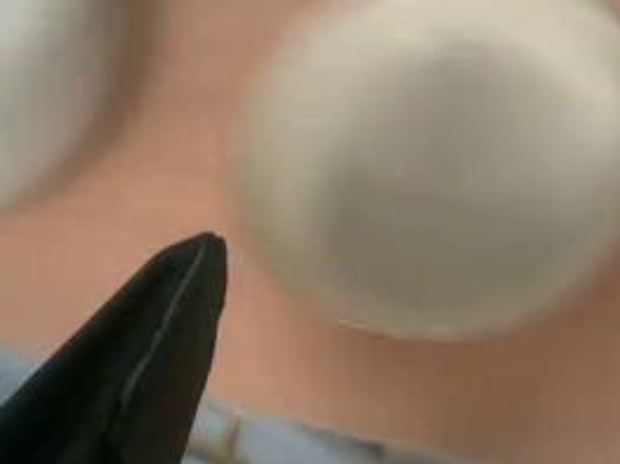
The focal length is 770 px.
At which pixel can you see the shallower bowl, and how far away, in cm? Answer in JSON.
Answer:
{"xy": [451, 147], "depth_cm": 26.8}

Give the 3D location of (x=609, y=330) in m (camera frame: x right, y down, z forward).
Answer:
(0.088, 0.029, 0.218)

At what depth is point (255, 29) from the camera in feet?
1.07

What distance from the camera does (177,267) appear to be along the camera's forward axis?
0.11 m

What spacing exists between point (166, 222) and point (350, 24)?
0.09 metres

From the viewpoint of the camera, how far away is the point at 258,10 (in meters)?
0.33

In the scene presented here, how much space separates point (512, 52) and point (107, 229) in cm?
15.8

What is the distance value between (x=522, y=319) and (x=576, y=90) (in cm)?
9.0

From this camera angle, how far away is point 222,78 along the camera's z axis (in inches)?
12.46

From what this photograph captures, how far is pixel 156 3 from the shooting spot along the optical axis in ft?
1.15

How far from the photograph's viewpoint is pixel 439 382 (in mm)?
227

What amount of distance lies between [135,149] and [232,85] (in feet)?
0.14

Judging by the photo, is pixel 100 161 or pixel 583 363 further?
pixel 100 161

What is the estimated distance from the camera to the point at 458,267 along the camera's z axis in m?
0.24

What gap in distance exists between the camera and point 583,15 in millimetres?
251

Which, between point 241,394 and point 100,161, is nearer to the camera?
point 241,394

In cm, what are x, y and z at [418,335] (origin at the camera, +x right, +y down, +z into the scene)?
(3.2, 3.1, 22.8)

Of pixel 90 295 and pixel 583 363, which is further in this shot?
pixel 90 295
